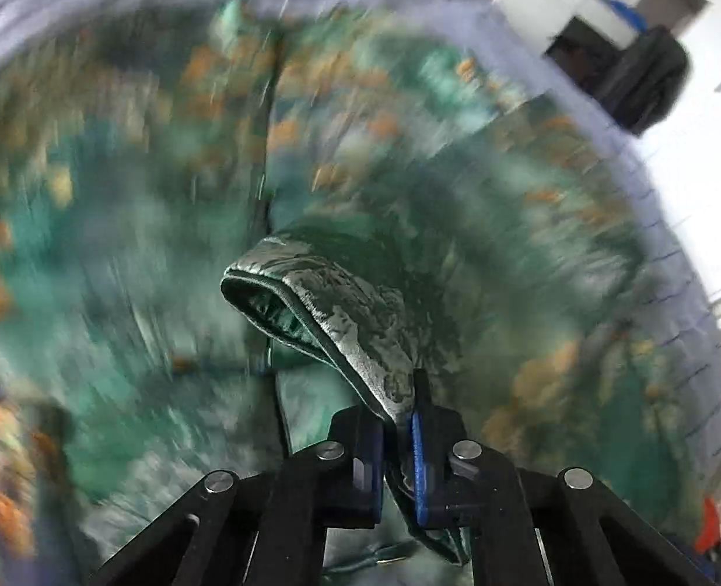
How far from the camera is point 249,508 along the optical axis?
6.3 cm

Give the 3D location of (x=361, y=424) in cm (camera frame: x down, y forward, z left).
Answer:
(3.4, 8.8, 0.0)

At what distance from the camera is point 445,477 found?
2.66 inches

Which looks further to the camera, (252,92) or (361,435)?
(252,92)

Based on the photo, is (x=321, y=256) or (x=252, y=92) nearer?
(x=321, y=256)

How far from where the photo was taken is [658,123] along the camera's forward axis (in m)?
1.325

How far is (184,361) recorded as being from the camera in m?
0.135

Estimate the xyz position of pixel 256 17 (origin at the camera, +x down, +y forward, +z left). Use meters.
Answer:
(-0.267, 0.267, 0.109)

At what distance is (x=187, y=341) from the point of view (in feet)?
0.457

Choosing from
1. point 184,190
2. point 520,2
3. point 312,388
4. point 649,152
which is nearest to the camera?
point 312,388

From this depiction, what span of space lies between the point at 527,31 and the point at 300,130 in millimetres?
1673

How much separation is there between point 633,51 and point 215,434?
195.9 centimetres

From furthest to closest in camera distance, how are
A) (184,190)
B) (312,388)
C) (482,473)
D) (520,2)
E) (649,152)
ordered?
(649,152)
(520,2)
(184,190)
(312,388)
(482,473)

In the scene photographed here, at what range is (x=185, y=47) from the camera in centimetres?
23.4

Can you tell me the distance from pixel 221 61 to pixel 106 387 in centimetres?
25.7

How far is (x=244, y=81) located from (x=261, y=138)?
0.070 m

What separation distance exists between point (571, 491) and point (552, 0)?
5.990 feet

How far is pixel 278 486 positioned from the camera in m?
0.064

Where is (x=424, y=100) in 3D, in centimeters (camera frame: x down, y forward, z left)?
(-16.7, 27.7, -5.3)

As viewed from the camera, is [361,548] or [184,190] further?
[184,190]

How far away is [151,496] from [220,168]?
0.567 ft

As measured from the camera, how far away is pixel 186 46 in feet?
0.770

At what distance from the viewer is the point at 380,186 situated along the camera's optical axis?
21.3 centimetres
